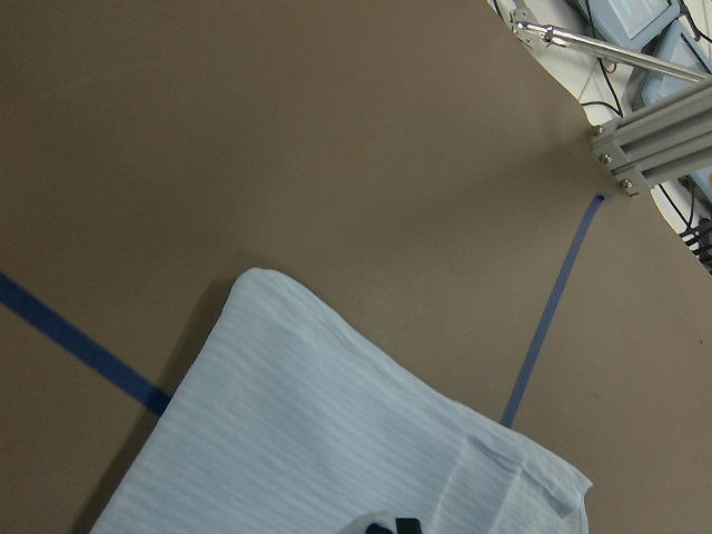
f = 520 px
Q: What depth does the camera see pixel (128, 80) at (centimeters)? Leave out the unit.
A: 27.5
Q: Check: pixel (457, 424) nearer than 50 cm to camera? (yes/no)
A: Yes
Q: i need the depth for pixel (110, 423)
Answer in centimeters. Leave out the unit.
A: 23.8
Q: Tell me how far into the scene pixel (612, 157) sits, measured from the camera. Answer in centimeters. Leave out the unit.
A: 45.8
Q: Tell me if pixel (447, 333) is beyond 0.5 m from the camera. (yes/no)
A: No
